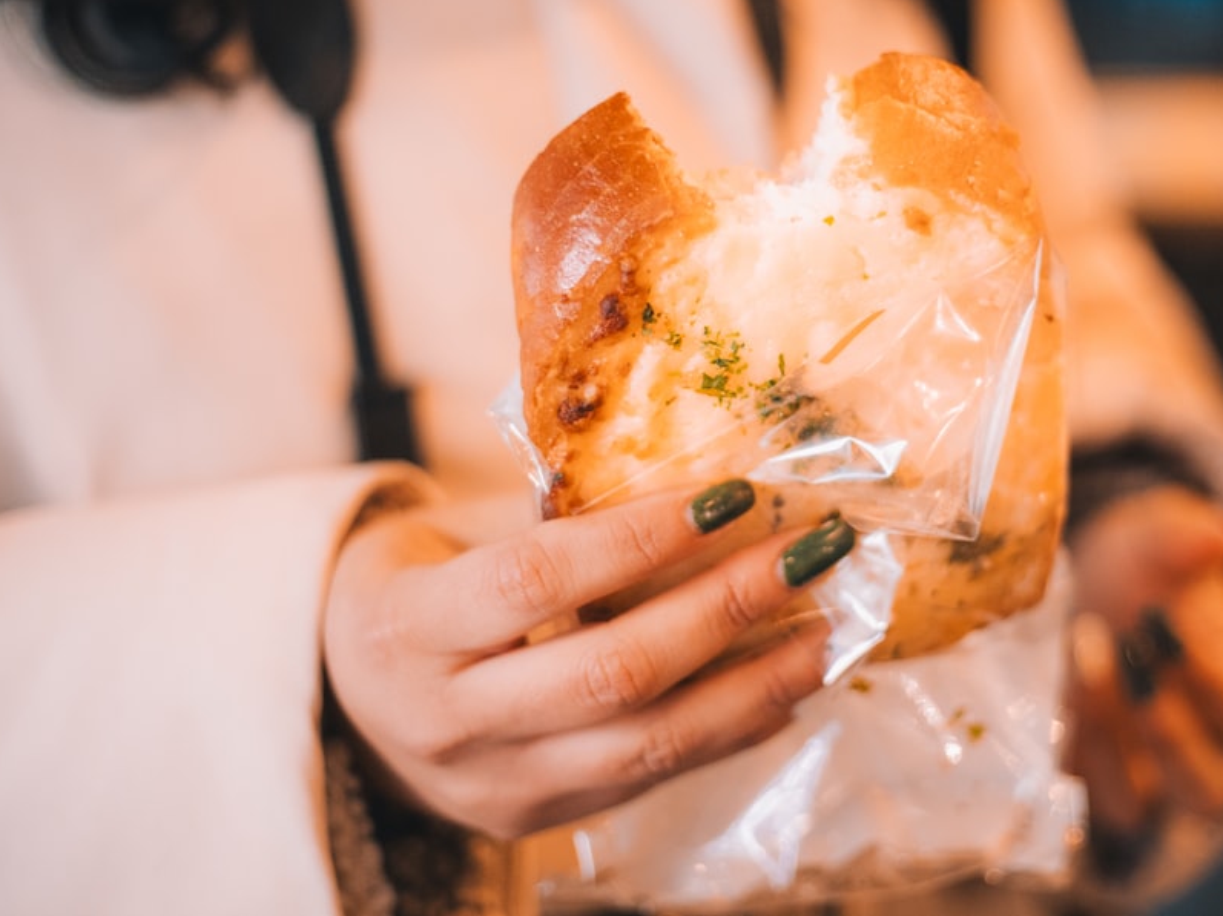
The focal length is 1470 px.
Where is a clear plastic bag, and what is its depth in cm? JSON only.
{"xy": [872, 717], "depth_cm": 30.0}
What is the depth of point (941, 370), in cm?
26.2
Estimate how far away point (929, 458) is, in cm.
26.1
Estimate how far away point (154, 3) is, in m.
0.33
